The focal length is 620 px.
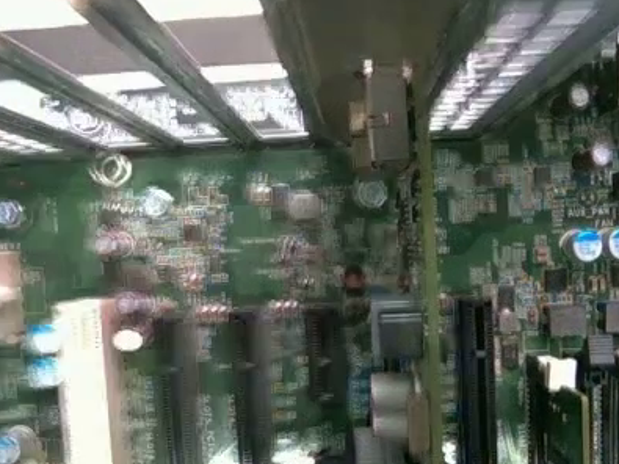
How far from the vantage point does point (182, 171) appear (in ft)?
0.567

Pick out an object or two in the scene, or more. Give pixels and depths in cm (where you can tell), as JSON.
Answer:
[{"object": "green motherboard", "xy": [238, 370], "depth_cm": 16.8}, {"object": "gpu", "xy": [430, 353]}]

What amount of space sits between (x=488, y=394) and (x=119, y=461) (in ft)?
0.331

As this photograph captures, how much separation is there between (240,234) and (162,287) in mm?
26

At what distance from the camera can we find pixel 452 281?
0.167 metres

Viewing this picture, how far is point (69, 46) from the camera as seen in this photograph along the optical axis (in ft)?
0.286

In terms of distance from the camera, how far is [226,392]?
0.559 ft

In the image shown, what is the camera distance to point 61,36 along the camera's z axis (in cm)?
8.3

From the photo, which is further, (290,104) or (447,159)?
(447,159)

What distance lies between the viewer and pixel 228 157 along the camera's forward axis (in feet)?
0.565

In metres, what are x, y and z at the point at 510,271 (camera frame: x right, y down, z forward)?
(0.055, 0.011, 0.166)

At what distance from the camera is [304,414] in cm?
16.9

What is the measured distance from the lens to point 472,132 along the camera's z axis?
161 millimetres

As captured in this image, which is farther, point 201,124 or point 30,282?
point 30,282

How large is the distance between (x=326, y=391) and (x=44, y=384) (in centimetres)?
7.9

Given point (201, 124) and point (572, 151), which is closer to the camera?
point (201, 124)

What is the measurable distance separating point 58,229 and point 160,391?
5.3 centimetres

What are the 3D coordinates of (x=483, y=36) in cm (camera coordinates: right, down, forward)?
(2.3, -2.6, 8.3)
